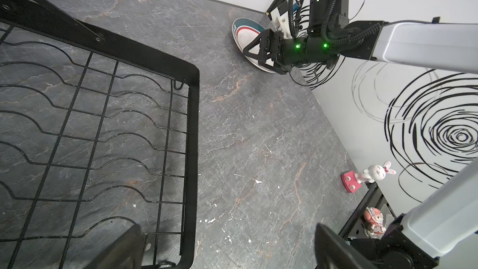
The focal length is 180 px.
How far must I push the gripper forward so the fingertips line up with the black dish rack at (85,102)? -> Still 0.198 m.
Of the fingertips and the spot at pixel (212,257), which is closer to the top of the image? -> The fingertips are closer to the top edge than the spot at pixel (212,257).
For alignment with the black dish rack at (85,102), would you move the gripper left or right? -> Left, I think.
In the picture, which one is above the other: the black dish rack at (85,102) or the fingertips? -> In the picture, the black dish rack at (85,102) is above the fingertips.
